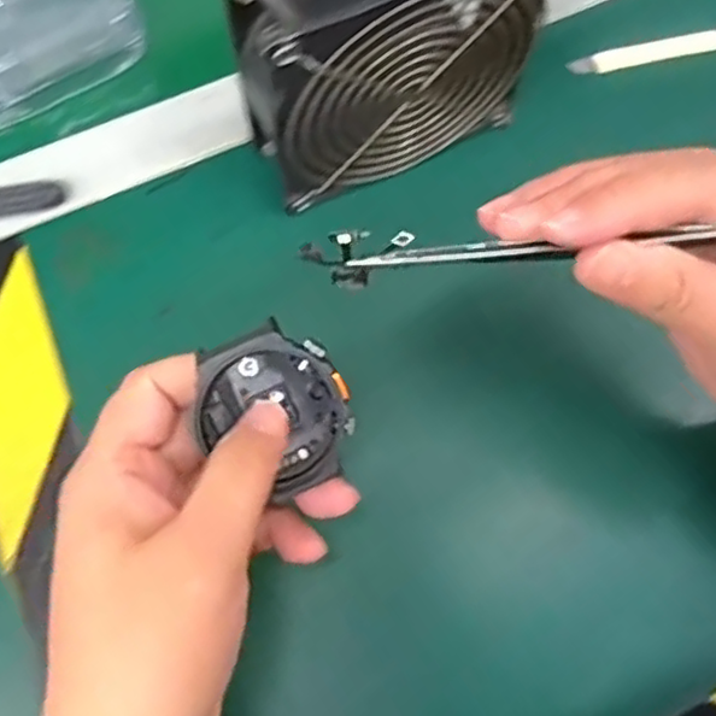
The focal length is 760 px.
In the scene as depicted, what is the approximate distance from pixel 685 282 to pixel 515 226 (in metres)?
0.05

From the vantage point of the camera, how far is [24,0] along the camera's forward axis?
0.38m

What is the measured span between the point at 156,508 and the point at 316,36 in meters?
0.16

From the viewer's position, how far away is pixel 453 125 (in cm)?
33.7

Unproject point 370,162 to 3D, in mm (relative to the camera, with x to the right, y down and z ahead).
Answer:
(5, -89, 332)

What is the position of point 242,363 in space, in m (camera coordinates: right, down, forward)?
(-0.037, 0.000, 0.248)

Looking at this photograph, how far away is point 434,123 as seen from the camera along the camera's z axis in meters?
0.33

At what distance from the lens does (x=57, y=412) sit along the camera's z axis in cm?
32.5

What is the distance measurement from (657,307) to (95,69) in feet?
1.00

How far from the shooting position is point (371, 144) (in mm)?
321

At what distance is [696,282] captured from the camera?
0.21m

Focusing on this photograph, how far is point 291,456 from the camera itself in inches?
10.07

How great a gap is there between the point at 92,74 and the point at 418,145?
18.0 cm

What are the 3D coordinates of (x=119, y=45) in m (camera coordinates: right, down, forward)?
(-0.125, -0.165, 0.373)

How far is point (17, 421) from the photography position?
0.32 metres

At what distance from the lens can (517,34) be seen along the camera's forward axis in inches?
11.57
